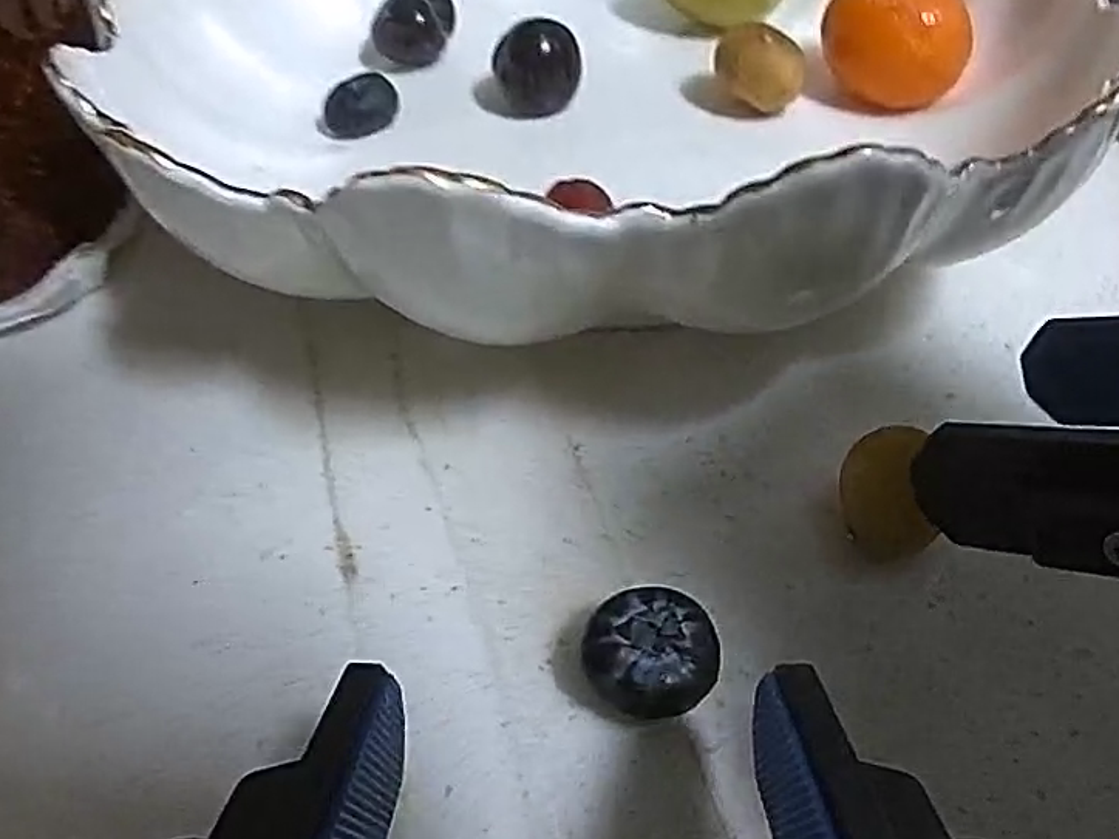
To slide the loose longan away from the loose blueberry, which way do I push it, left or right, from the camera's view? Answer: right
Going from the top of the image toward the bottom, which do you get to later: the loose blueberry or the loose longan? Answer: the loose blueberry
Which is safer from a crop that removes the bottom part of the photo, the loose blueberry or the loose longan? Answer: the loose longan
Suppose each object is pasted where the other one was. Is the loose blueberry now to the right or left of the loose longan? Answer: right
